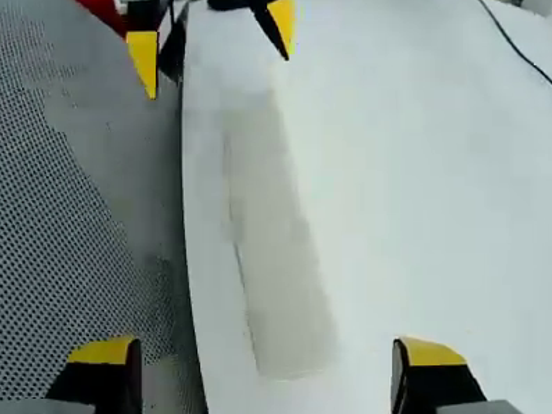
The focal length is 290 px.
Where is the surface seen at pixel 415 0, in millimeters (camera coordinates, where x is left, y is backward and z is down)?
(-261, -397, -379)

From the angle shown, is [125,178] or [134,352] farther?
[125,178]

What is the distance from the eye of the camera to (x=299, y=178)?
26.5cm

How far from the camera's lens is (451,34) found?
0.354m

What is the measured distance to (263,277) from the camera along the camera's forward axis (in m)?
0.232

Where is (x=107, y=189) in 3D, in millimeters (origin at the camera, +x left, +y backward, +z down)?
(132, -204, -14)

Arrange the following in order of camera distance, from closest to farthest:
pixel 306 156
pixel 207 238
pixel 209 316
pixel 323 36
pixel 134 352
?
pixel 134 352
pixel 209 316
pixel 207 238
pixel 306 156
pixel 323 36

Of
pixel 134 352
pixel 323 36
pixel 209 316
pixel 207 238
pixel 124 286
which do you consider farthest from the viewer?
pixel 323 36

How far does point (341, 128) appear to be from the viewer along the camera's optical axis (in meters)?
0.284

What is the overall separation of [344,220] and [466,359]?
16.9 centimetres

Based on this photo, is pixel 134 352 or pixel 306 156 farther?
pixel 306 156

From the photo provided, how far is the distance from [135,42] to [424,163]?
26.9cm

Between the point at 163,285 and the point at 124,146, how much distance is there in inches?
5.09

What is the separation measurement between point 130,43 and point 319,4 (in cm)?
36.2

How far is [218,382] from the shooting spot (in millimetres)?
198

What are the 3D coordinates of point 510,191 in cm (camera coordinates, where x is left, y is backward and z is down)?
(-25.7, -24.5, -1.9)

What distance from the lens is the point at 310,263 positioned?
0.234 metres

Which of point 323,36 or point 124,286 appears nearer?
point 124,286

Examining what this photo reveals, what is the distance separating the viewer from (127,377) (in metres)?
0.068

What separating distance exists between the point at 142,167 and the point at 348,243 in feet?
0.643

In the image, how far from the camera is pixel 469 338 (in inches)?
7.67

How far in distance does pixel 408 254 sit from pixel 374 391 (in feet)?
0.380

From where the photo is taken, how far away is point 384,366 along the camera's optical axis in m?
0.196
